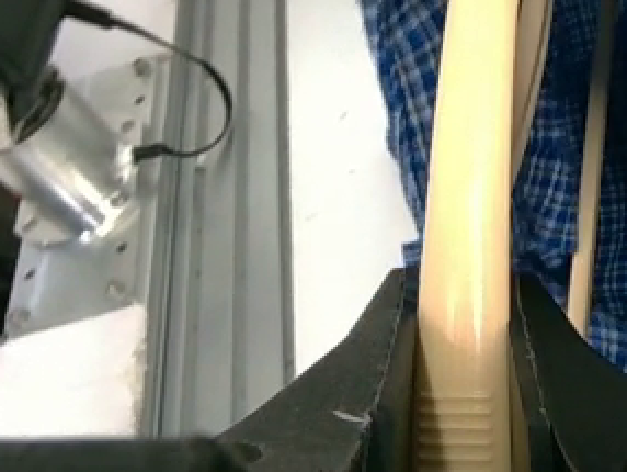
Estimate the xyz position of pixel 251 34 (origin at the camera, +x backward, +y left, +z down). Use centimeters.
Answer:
(-62.4, 4.4, -14.4)

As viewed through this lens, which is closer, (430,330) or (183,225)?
(430,330)

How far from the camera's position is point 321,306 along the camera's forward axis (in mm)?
470

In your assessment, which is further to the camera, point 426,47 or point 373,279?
point 373,279

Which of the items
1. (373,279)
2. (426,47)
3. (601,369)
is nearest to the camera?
(601,369)

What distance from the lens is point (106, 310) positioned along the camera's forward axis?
0.514 metres

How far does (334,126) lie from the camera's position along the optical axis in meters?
0.533

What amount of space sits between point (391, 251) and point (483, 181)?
34.9cm

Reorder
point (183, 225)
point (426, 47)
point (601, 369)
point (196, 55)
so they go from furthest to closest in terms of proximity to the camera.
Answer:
point (196, 55) > point (183, 225) > point (426, 47) > point (601, 369)

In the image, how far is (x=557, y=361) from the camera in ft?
0.326

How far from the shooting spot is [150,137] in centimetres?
57.2

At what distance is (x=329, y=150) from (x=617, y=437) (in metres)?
0.453

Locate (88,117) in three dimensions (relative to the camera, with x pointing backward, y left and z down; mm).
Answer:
(-529, 130, -70)

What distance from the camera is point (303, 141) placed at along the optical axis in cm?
53.8

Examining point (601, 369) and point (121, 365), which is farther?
point (121, 365)

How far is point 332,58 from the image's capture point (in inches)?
22.34

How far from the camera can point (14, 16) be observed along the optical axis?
1.505 ft

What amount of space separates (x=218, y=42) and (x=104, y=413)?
0.919 feet

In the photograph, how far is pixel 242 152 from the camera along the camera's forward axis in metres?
0.564

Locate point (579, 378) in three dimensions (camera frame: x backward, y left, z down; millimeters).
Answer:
(-93, -29, 16)

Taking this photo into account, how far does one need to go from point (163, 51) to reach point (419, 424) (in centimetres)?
54.8

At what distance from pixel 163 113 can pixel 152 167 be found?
0.047 metres

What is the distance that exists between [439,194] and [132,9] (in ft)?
1.946
